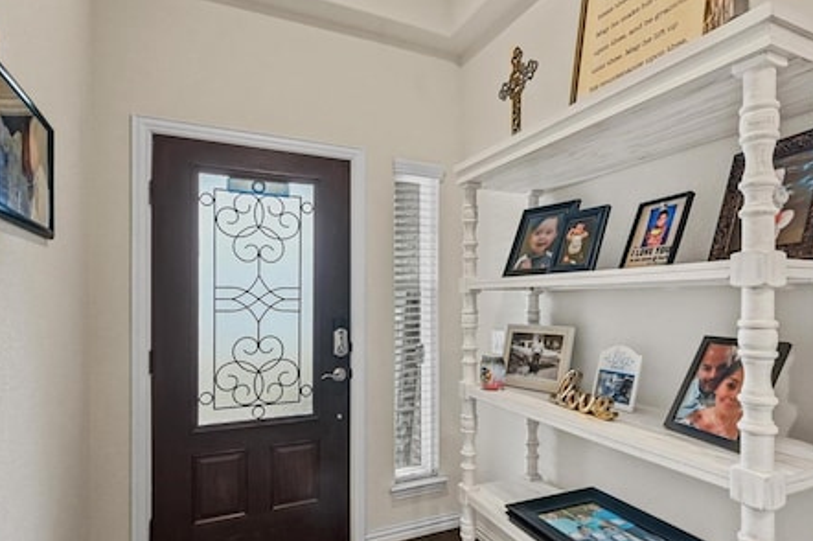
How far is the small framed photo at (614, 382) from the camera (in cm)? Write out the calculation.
Opposite edges: (629, 347), (617, 409)
Actual size: about 22.5 cm
Size in the image = sqrt((629 - 617)^2 + (409 - 347)^2) = 63 px
Focal length: about 480 px
Depth = focal length * actual size / size in the image = 480 * 22.5 / 63 = 171.4 cm
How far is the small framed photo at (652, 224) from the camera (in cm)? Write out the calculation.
Opposite edges: (694, 192), (620, 267)
Actual size: about 33.4 cm
Size in the image = sqrt((694 - 620)^2 + (267 - 192)^2) = 105 px
Depth = focal length * actual size / size in the image = 480 * 33.4 / 105 = 152.7 cm
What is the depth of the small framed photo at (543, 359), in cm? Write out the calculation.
Opposite edges: (503, 358), (572, 358)
Actual size: about 28.5 cm
Size in the image = 572 - 503 = 69 px
Depth = focal length * actual size / size in the image = 480 * 28.5 / 69 = 198.3 cm
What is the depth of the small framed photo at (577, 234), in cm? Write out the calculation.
Opposite edges: (609, 205), (552, 271)
Actual size: about 32.1 cm
Size in the image = sqrt((609 - 552)^2 + (271 - 205)^2) = 87 px
Depth = focal length * actual size / size in the image = 480 * 32.1 / 87 = 177.1 cm
